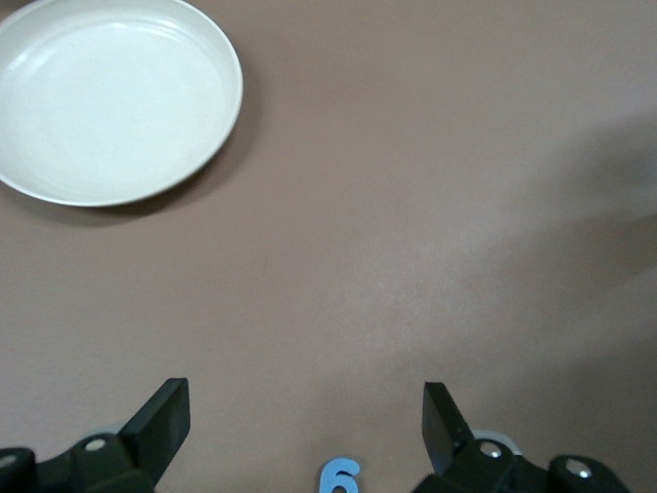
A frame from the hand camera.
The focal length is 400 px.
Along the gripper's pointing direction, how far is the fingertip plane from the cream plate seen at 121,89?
17.2cm.
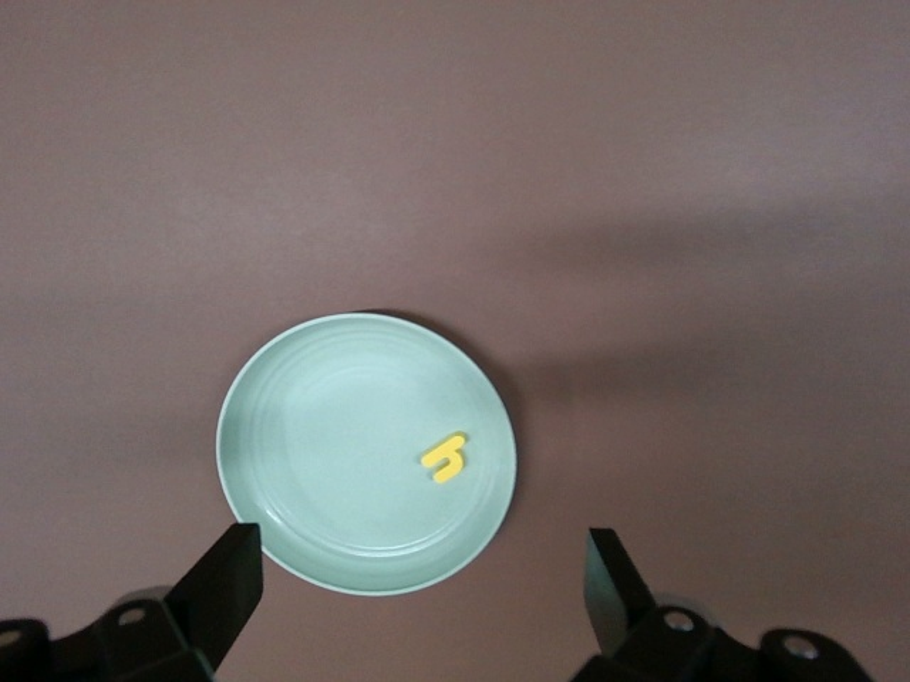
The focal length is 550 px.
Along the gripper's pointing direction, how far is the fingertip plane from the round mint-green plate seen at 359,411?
21.6cm.
